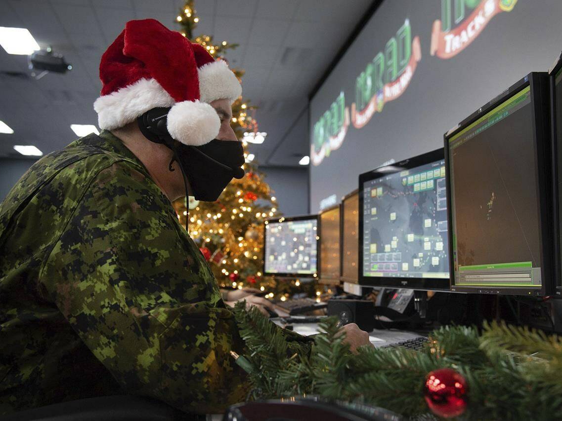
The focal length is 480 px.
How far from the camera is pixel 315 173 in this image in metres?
6.29

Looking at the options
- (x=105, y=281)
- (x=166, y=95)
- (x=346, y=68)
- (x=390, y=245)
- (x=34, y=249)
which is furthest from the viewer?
(x=346, y=68)

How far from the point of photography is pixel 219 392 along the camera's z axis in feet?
2.12

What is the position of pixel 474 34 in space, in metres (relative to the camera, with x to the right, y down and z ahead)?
(1.09, -0.99, 2.67)

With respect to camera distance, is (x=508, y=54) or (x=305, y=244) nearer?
(x=508, y=54)

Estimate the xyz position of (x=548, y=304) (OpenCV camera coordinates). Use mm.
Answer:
(609, 214, 1080)

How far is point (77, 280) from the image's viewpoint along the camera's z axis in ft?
2.26

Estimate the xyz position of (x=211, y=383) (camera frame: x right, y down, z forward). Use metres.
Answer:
(-0.09, 0.23, 0.64)

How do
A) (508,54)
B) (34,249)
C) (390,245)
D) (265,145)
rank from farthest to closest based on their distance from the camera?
(265,145)
(508,54)
(390,245)
(34,249)

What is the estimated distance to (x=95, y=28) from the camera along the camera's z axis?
16.1ft

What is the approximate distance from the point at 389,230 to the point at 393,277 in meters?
0.16

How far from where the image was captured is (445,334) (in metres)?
0.46

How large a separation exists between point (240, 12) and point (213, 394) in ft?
14.7

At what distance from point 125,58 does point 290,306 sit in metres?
1.32

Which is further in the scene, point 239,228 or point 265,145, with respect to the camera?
point 265,145

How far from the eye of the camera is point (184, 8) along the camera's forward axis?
3.57 m

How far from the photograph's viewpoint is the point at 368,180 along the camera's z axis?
1794 millimetres

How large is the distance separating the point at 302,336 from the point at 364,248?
108cm

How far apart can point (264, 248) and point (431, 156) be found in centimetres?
181

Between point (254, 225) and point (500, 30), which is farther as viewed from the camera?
point (254, 225)

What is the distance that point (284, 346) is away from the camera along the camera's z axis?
1.65 feet

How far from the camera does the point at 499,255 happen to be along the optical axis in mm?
963

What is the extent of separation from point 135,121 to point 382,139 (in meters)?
3.25
